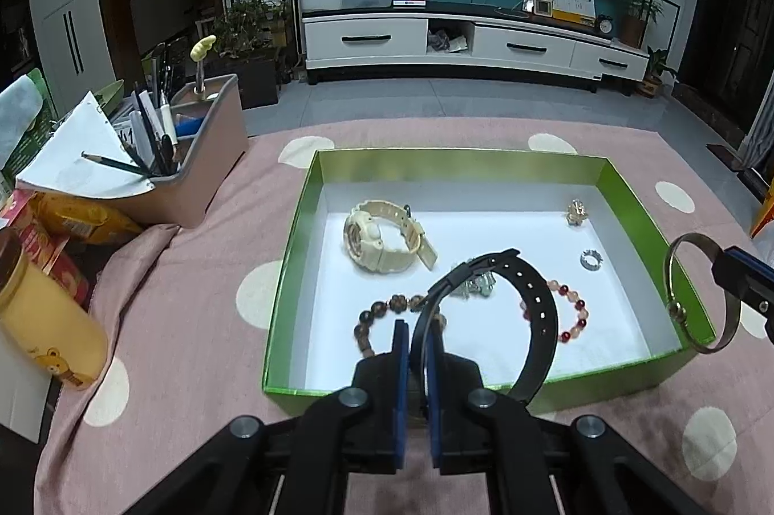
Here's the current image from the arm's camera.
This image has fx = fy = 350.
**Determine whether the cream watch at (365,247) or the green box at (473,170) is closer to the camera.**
the cream watch

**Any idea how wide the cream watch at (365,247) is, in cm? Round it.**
7 centimeters

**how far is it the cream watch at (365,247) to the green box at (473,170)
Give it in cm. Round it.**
12 centimeters

